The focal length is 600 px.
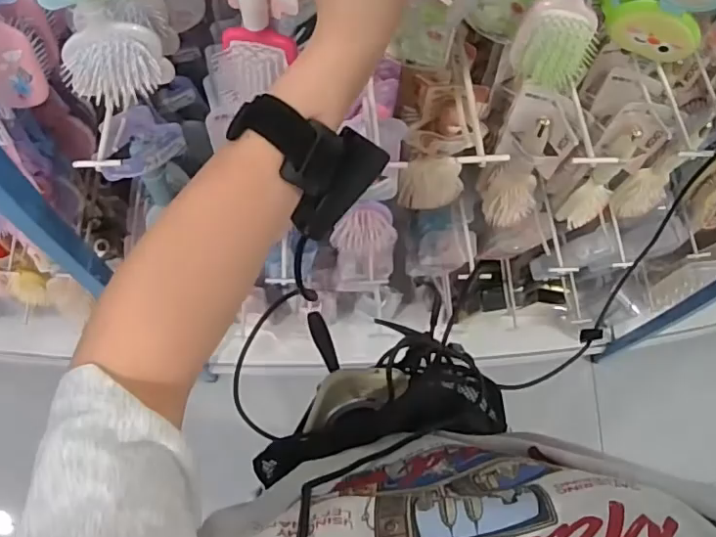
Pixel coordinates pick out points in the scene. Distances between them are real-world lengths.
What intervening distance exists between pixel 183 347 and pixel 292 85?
149 millimetres

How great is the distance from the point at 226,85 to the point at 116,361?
0.738ft

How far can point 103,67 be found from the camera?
39.2cm

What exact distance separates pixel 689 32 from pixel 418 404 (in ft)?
1.319

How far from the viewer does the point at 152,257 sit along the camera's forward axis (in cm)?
29.3

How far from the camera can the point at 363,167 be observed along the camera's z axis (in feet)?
1.174

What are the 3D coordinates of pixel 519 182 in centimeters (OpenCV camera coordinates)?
(18.5, -9.4, 66.8)

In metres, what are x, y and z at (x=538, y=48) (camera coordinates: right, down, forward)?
(0.143, -0.166, 0.429)

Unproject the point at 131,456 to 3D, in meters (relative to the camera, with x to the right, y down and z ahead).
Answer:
(-0.102, 0.092, 0.257)

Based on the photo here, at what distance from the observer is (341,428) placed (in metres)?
0.544

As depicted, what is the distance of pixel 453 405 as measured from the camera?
0.572 m

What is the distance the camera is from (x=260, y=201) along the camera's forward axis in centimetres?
30.5

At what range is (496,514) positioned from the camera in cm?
26.7

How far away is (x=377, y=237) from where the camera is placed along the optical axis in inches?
27.39

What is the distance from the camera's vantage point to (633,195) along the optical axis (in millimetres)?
716

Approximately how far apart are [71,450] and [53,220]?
0.379 metres
